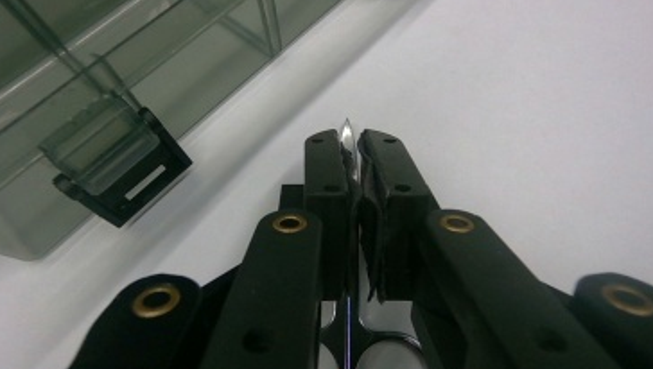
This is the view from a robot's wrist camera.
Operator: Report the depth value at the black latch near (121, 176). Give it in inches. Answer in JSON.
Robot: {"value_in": 3.8}
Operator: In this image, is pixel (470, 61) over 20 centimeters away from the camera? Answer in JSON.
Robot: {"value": false}
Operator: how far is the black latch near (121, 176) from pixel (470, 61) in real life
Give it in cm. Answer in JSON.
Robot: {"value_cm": 11.2}
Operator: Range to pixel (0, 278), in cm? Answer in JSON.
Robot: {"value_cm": 10.6}
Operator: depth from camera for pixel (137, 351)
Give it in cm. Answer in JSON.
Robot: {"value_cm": 5.1}
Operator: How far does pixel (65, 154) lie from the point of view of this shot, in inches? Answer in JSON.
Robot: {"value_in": 3.3}
